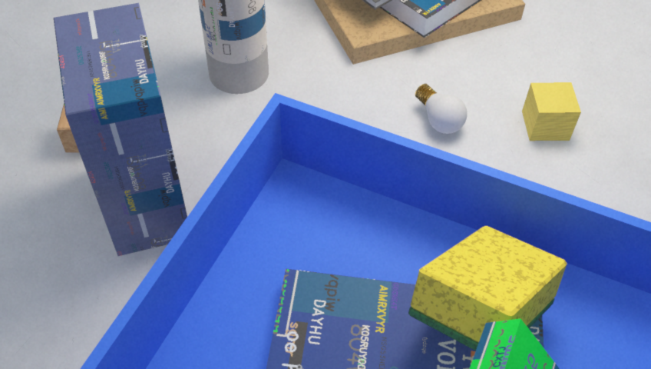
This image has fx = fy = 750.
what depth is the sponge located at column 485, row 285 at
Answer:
By my estimate, the sponge located at column 485, row 285 is 50.5 centimetres from the camera.
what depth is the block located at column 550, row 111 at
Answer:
By my estimate, the block located at column 550, row 111 is 67.8 centimetres from the camera.
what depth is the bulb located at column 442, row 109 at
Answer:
By my estimate, the bulb located at column 442, row 109 is 68.5 centimetres from the camera.
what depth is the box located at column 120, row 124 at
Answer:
By my estimate, the box located at column 120, row 124 is 50.9 centimetres from the camera.
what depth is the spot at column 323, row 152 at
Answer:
By my estimate, the spot at column 323, row 152 is 65.3 centimetres from the camera.
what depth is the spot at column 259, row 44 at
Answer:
By my estimate, the spot at column 259, row 44 is 70.6 centimetres from the camera.
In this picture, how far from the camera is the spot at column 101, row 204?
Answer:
The spot at column 101, row 204 appears at a camera distance of 56.6 centimetres.
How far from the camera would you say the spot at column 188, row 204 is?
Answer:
The depth of the spot at column 188, row 204 is 65.6 centimetres.
